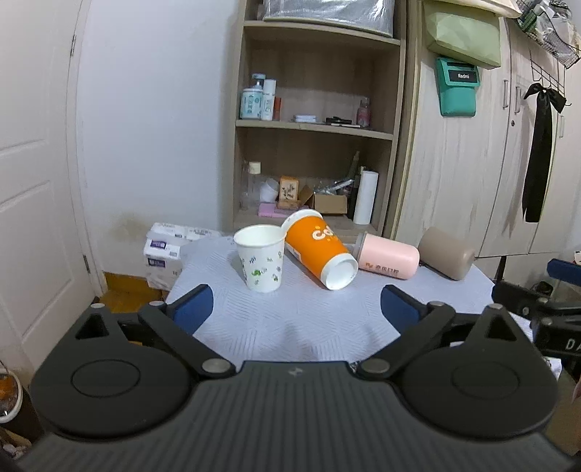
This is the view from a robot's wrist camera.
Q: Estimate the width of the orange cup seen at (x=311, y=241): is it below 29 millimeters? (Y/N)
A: N
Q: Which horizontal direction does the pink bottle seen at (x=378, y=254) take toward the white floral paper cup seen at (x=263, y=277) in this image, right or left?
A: left
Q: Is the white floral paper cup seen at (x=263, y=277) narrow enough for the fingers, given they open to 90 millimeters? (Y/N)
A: Y
